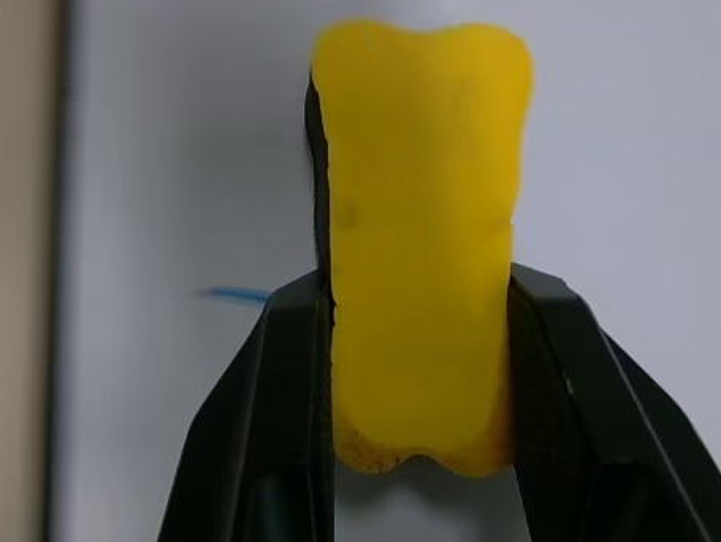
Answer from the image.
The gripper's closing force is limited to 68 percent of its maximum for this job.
How far do you reckon the eraser located at [422, 282] is from the short blue stroke located at [236, 292]?

They're about 1.4 inches apart.

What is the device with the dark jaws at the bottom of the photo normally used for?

It is normally used for grasping and holding objects.

What's the depth of the short blue stroke located at [236, 292] in this frame?

I'd say 4.2 inches.

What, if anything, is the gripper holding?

A yellow block-like object with wavy ends

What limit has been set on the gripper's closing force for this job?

68 percent of its maximum

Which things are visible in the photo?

The photo shows a yellow block-like object with a dark side, two black gripper jaws, a white surface and a short blue mark.

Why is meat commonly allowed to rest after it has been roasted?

Resting allows the juices to redistribute, so that the meat loses less moisture when it is carved.

